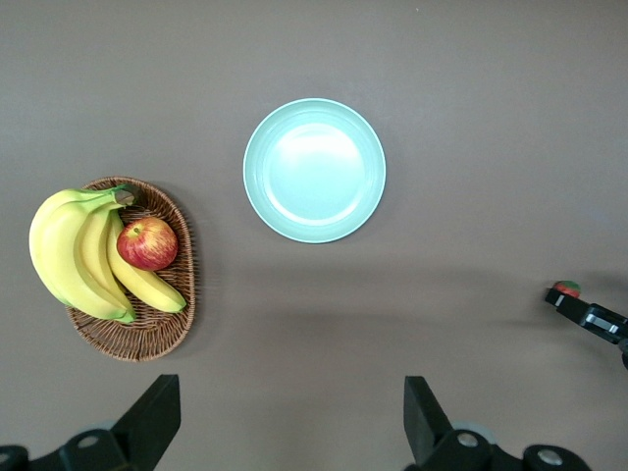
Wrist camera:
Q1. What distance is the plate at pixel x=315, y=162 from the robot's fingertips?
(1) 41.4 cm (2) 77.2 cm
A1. (1)

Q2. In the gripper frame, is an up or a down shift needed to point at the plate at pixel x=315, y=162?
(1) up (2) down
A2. (1)

